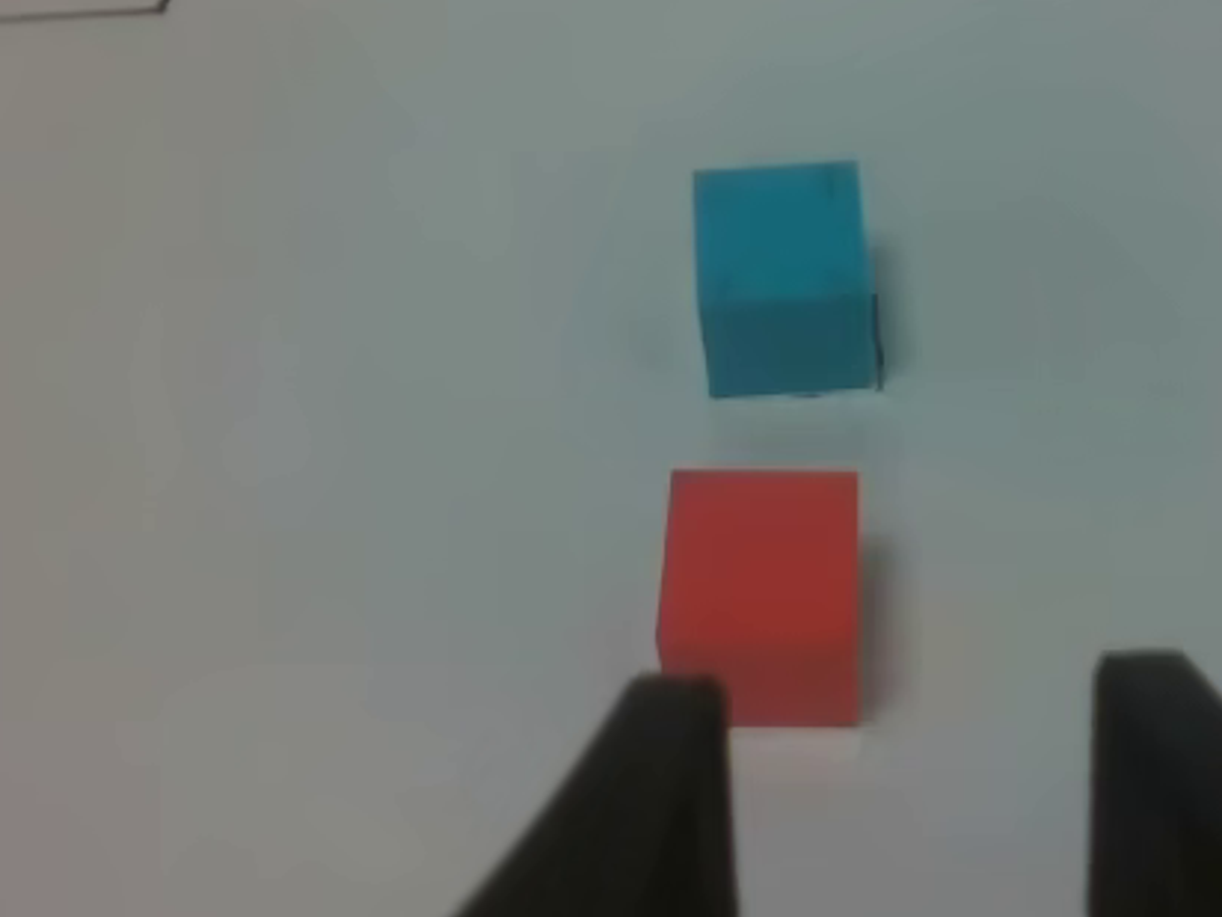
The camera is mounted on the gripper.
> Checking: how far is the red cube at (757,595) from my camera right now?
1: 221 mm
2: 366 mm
2
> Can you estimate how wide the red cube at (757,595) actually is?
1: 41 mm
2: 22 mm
1
